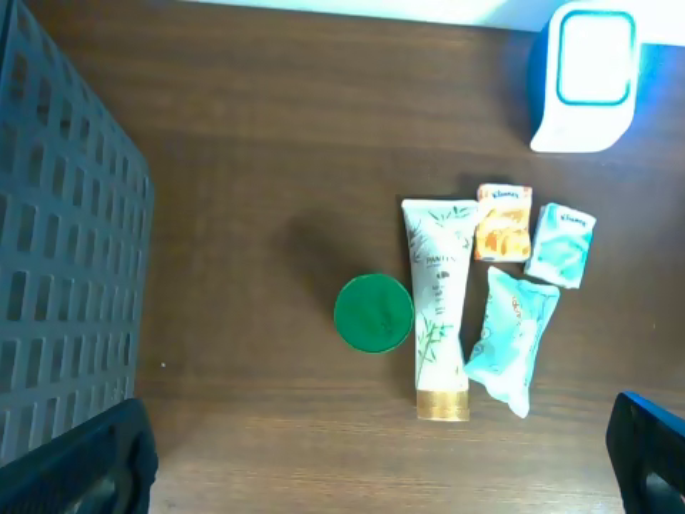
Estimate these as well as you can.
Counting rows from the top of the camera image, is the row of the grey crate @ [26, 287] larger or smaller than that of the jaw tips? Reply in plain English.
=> The row number is smaller for the grey crate @ [26, 287].
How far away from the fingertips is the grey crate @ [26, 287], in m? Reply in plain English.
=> Straight-line range from the fingertips to the grey crate @ [26, 287]: 0.258 m.
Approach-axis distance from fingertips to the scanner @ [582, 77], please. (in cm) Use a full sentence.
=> Along the gripper's pointing direction, the scanner @ [582, 77] lies ahead of the fingertips by 39.8 cm.
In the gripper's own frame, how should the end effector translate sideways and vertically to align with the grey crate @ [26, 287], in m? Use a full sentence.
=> To center the grey crate @ [26, 287] on the tool axis, the gripper moves 0.201 m left and 0.056 m down.
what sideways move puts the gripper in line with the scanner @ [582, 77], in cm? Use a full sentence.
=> The side-to-side move that centers the gripper on the scanner @ [582, 77] is 18.8 cm right.
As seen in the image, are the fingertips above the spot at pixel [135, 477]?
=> Yes.
